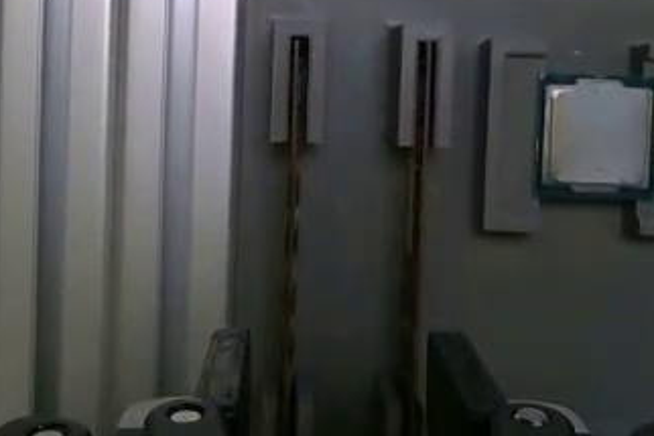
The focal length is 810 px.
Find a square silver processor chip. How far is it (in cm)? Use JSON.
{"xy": [596, 151], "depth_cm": 23.6}
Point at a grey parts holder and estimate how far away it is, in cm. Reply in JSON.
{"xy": [610, 311], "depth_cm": 25.0}
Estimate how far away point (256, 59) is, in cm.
24.7
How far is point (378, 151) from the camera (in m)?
0.246
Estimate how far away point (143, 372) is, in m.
0.255
